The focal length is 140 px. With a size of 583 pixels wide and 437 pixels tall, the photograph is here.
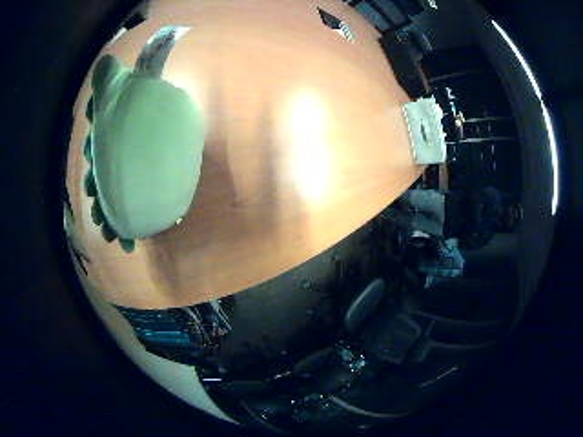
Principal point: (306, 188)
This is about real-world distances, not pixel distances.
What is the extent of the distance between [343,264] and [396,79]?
176.8 centimetres

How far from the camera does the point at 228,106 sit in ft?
0.480

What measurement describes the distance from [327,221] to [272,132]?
18.0cm

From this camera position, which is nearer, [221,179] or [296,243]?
[221,179]

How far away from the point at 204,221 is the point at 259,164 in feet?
0.331

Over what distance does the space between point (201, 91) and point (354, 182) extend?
321mm

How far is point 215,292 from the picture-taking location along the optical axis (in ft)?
0.439

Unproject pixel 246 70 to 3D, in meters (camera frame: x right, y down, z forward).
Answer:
(-0.092, -0.176, 0.153)

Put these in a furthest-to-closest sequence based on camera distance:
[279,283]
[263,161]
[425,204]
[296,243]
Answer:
[279,283] > [425,204] > [296,243] > [263,161]

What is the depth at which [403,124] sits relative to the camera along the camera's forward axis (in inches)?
21.57

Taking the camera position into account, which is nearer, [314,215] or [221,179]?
[221,179]

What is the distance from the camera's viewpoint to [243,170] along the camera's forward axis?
164 millimetres

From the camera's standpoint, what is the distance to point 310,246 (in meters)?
0.227

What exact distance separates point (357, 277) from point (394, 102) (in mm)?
1958

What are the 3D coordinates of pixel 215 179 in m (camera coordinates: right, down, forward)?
(-0.110, -0.008, 0.144)

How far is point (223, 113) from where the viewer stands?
144mm

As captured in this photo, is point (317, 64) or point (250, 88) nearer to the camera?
point (250, 88)

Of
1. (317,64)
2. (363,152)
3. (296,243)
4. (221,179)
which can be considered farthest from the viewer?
(363,152)

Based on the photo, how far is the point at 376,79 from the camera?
0.395 metres

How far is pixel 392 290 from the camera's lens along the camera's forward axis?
1.050 metres

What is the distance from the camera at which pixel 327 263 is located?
1.263 metres

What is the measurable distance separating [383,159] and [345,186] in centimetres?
21.1

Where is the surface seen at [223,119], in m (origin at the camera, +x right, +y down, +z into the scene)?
(-0.108, -0.085, 0.145)
